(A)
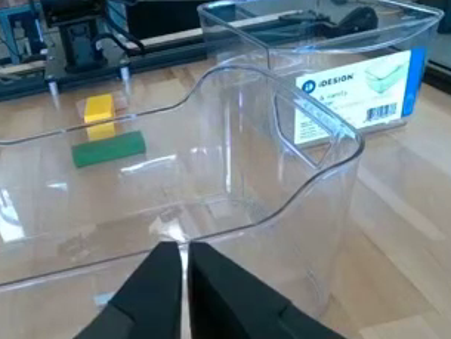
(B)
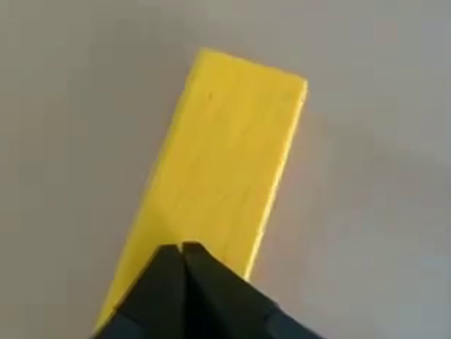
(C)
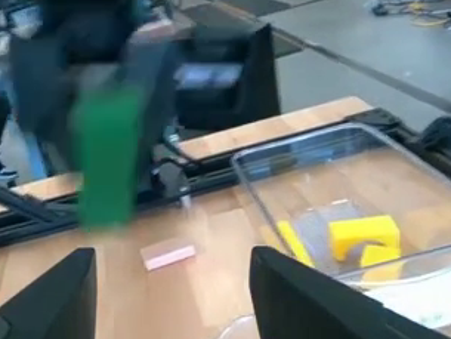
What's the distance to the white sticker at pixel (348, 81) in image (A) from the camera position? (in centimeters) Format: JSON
{"estimate_cm": 44.2}

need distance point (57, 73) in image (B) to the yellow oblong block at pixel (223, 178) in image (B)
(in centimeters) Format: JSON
{"estimate_cm": 5.0}

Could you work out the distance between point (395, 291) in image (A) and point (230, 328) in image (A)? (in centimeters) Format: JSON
{"estimate_cm": 25.5}

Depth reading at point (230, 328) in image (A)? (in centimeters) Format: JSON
{"estimate_cm": 7.4}

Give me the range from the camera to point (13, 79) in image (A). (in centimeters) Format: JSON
{"estimate_cm": 68.2}

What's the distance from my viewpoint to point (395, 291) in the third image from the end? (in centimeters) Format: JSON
{"estimate_cm": 30.5}

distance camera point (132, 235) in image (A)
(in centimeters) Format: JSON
{"estimate_cm": 36.6}

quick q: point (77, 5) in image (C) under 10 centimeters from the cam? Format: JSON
{"estimate": false}

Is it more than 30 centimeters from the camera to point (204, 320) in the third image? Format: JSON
{"estimate": true}

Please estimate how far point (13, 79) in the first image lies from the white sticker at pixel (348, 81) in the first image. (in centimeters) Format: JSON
{"estimate_cm": 49.0}

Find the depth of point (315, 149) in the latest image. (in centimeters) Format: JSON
{"estimate_cm": 68.7}

